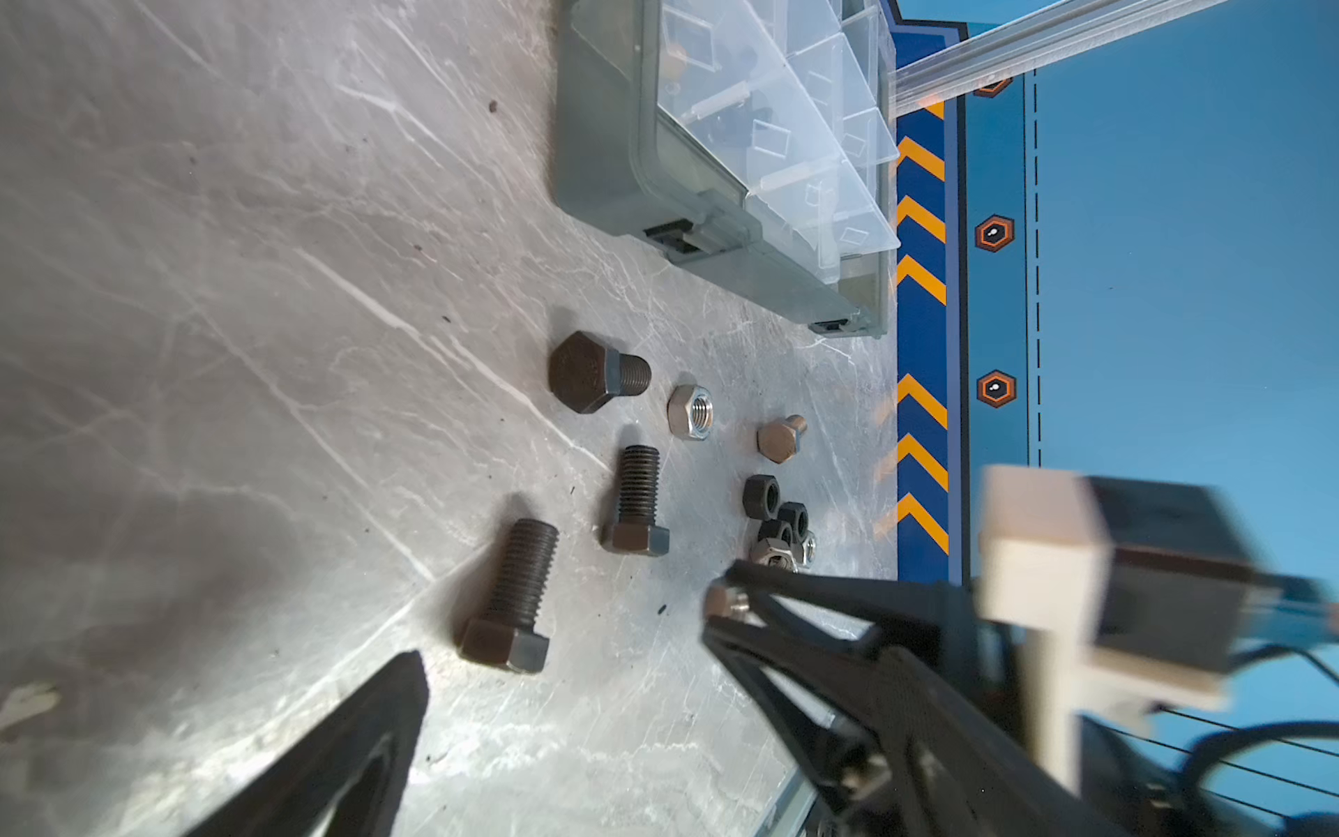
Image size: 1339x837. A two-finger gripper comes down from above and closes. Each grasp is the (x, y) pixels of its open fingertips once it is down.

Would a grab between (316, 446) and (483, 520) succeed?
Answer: No

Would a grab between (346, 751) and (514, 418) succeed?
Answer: No

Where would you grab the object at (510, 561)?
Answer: [[439, 569], [548, 591]]

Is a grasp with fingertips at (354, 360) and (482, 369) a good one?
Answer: No

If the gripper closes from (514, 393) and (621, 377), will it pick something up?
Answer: Yes

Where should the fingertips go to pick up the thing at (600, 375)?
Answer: [[534, 292], [603, 445]]

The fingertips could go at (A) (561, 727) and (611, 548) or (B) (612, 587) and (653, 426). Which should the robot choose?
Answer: B

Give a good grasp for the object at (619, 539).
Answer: [[573, 508], [660, 499]]

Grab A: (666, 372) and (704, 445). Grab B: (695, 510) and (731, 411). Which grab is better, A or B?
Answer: A

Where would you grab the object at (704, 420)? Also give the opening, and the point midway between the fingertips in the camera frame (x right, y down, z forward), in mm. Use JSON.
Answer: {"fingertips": [[686, 462], [686, 362]], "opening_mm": 46, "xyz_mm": [16, 1, 232]}

